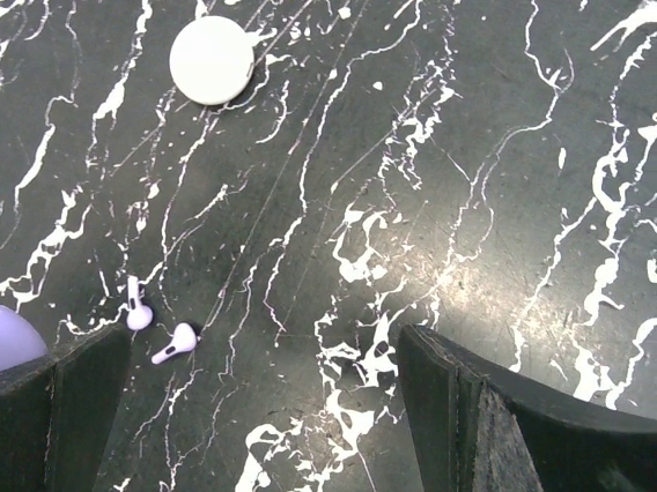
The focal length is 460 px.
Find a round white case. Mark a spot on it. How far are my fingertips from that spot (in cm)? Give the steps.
Where the fingertips would meet: at (262, 332), depth ≈ 14.9 cm
Round white case: at (213, 45), depth ≈ 25.9 cm
Ahead = object depth - fingertip depth = 25.9 - 14.9 = 11.0 cm
Right of the fingertips ≈ -3.5 cm
Down from the fingertips ≈ -15.2 cm
Distance = √(ahead² + right² + down²) = √(11.0² + (-3.5)² + (-15.2)²) = 19.1 cm
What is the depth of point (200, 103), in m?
0.28
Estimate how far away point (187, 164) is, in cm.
27.8
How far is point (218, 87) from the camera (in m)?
0.26
